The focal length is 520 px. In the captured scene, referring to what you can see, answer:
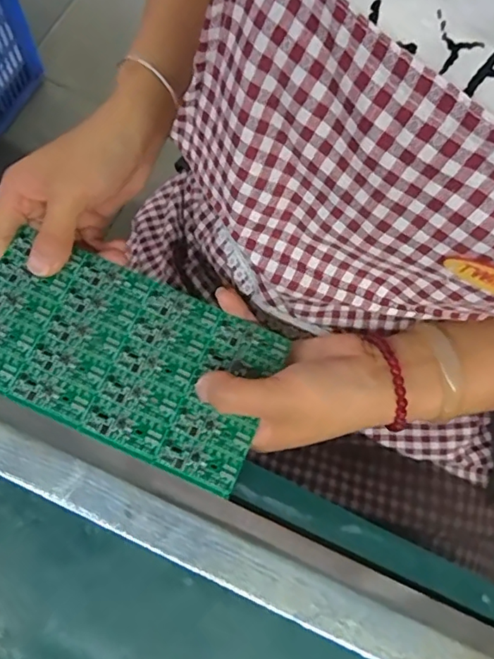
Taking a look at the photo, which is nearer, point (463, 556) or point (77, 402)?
point (77, 402)

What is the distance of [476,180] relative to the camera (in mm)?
195

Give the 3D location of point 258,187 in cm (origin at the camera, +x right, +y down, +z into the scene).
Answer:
(0.5, -7.0, 25.4)

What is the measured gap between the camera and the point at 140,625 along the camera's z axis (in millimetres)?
288

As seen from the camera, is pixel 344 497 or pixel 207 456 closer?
pixel 207 456

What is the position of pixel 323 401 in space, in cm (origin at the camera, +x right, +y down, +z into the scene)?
(4.2, 4.0, 29.3)

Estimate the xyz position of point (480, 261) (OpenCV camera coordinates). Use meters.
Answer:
(0.098, -0.029, 0.222)

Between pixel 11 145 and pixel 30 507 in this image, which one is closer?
pixel 30 507

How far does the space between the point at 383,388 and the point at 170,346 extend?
5.06 inches

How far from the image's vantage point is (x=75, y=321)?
31.8 cm

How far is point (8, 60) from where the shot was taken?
1051 mm

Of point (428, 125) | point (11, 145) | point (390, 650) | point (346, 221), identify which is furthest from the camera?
point (11, 145)

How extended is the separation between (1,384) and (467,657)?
297mm

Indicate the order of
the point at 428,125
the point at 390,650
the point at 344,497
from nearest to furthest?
the point at 428,125
the point at 390,650
the point at 344,497

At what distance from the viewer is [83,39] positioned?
1.263 m

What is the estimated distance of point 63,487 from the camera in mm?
288

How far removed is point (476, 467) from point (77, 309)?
13.36 inches

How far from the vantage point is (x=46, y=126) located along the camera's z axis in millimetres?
1221

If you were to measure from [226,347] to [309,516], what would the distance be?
0.360 feet

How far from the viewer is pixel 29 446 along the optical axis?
0.953ft

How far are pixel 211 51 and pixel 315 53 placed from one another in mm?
57

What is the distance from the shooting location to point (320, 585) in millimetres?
286

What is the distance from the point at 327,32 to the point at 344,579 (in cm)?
26.7
